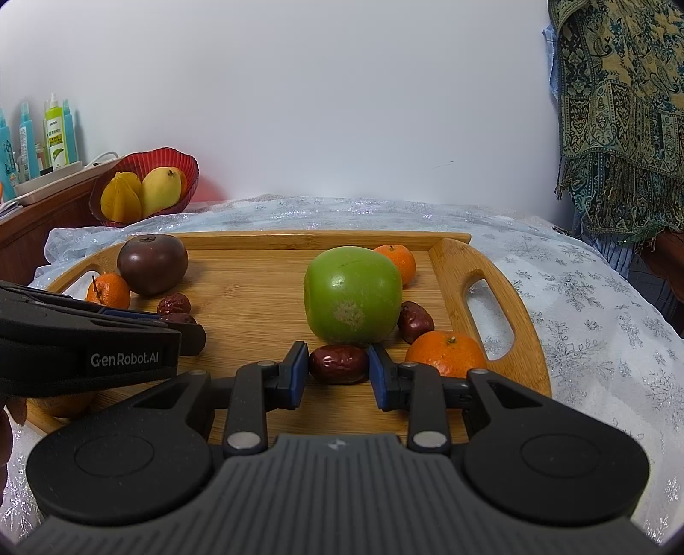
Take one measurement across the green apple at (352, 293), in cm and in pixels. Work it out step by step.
True size ≈ 5.3 cm
Edge pixels: (349, 344), (355, 246)
Apparent size = √((355 − 349)² + (344 − 246)²) = 98 px
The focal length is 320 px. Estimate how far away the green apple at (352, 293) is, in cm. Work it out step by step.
Distance from the camera = focal length × true size ÷ apparent size = 320 × 5.3 ÷ 98 = 17.3 cm
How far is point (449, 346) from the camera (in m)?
0.137
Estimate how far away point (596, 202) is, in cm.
38.0
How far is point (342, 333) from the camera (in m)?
0.159
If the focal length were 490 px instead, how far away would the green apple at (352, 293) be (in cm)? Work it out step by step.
Distance from the camera = focal length × true size ÷ apparent size = 490 × 5.3 ÷ 98 = 26.5 cm
